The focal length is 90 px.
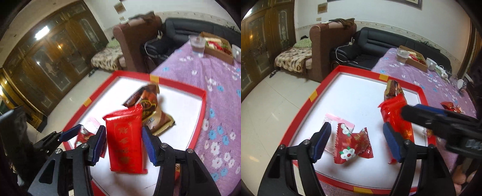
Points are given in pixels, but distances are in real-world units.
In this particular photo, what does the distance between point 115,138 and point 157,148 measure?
6.7 cm

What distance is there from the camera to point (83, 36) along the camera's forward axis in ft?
6.830

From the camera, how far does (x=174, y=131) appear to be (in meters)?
0.136

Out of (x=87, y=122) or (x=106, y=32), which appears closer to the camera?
(x=87, y=122)

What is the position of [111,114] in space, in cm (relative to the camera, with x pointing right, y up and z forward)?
(-1.7, -1.5, 13.3)

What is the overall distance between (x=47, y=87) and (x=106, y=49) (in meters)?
2.059

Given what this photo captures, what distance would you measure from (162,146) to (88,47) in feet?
10.168

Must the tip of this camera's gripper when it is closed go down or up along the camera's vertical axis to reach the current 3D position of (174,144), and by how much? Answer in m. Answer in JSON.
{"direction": "down", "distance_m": 0.029}

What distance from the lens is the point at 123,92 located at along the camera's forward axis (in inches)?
9.68

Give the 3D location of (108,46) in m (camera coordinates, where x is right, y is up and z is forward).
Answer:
(-0.405, 1.569, 2.161)

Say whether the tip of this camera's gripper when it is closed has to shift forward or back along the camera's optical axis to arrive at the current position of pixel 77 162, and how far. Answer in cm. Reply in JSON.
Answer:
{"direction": "back", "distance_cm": 7.5}

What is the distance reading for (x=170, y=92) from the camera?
185 mm

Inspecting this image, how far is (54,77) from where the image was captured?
6.863 feet

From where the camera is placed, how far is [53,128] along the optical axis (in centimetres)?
175.6

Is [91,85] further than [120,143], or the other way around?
[91,85]

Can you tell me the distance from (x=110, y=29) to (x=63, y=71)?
190.3cm

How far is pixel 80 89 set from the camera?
221.4 cm

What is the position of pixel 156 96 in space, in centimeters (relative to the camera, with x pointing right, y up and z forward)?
(5.6, 1.1, 14.7)

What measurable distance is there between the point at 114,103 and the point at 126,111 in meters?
0.105

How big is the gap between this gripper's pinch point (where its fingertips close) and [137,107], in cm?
3.7

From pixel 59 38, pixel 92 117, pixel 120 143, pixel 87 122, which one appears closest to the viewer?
pixel 120 143

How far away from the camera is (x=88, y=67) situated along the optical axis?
2.639 metres

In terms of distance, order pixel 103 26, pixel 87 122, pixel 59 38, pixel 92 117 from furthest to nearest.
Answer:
pixel 103 26 → pixel 59 38 → pixel 92 117 → pixel 87 122

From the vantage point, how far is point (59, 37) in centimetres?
162.2

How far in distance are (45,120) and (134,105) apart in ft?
10.755

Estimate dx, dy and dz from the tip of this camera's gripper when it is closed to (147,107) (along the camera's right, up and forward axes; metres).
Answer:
(0.036, 0.030, 0.008)

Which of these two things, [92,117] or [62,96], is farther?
[62,96]
